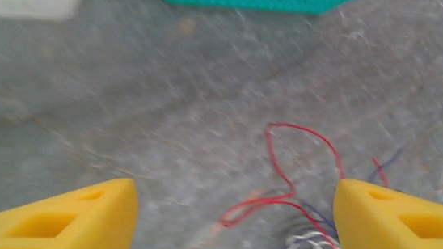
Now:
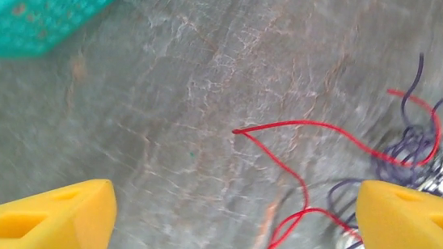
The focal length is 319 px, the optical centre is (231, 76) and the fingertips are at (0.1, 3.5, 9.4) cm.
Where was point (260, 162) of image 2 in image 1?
[264, 160]
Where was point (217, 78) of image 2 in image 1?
[266, 94]
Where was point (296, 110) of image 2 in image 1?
[302, 145]
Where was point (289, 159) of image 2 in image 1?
[283, 170]
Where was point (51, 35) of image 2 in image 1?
out of view
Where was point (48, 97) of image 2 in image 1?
[155, 27]
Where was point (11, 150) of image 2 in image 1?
[108, 40]
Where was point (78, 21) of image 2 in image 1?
[202, 2]
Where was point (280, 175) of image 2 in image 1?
[273, 176]
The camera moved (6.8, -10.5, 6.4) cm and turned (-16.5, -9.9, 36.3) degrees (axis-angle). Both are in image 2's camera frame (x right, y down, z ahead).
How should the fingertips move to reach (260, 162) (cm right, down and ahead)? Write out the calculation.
In image 1: (264, 160)
Lens distortion: small
Without the rotation = (264, 160) rotated by (16.5, 9.9, -36.3) degrees = (333, 20)
Shift in y = 20 − 162 = -142 px
Pixels from centre = 20 − 76 = -56 px
Depth = (focal length × move down − pixels from centre × move ahead) ÷ shift = (319 × (-10.5) − (-56) × 6.4) ÷ (-142) = (-3349.5 − (-358.4)) ÷ (-142) = -2991.1 ÷ (-142) = 21.1 cm
Right of the camera = (x − centre x) × depth ÷ focal length = (260 − 231) × 21.1 ÷ 319 = 1.9 cm
Down from the camera = (y − centre y) × depth ÷ focal length = (162 − 76) × 21.1 ÷ 319 = 5.7 cm
From the fingertips = (right, down, depth) − fingertips = (1.9, 5.7, 21.1) − (0.1, 3.5, 9.4) = (1.8, 2.2, 11.7) cm
Would the fingertips close on that exact spot? no
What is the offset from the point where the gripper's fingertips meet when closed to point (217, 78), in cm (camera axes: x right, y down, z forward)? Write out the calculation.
In image 1: (266, 94)
Lens distortion: small
Without the rotation = (266, 94) rotated by (16.5, 9.9, -36.3) degrees = (297, -38)
Shift in y = -38 − 78 = -116 px
Pixels from centre = -38 − 76 = -114 px
Depth = (focal length × move down − pixels from centre × move ahead) ÷ shift = (319 × (-10.5) − (-114) × 6.4) ÷ (-116) = (-3349.5 − (-729.6)) ÷ (-116) = -2619.9 ÷ (-116) = 22.6 cm
Right of the camera = (x − centre x) × depth ÷ focal length = (217 − 231) × 22.6 ÷ 319 = -1.0 cm
Down from the camera = (y − centre y) × depth ÷ focal length = (78 − 76) × 22.6 ÷ 319 = 0.1 cm
From the fingertips = (right, down, depth) − fingertips = (-1.0, 0.1, 22.6) − (0.1, 3.5, 9.4) = (-1.1, -3.4, 13.2) cm
Would the fingertips close on that exact spot? no
